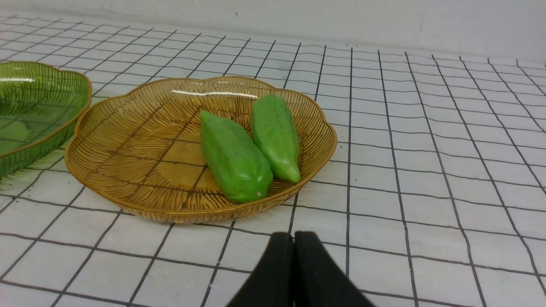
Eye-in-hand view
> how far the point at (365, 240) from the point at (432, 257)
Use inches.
2.1 inches
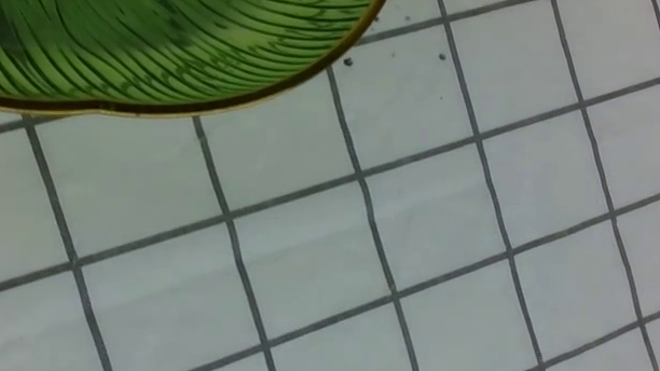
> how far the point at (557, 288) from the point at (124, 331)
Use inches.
6.2 inches
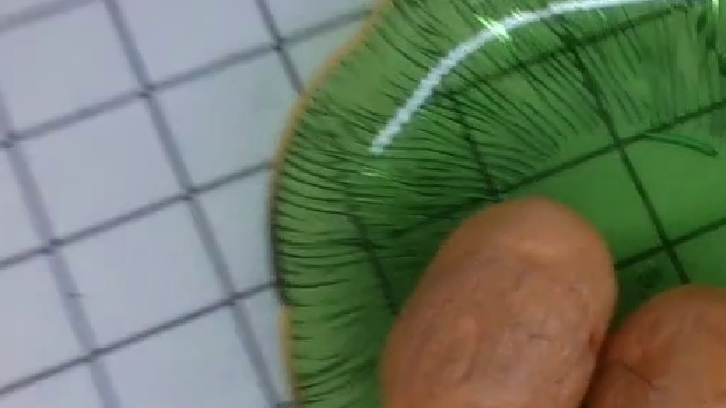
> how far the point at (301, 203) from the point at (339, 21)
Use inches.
3.2 inches
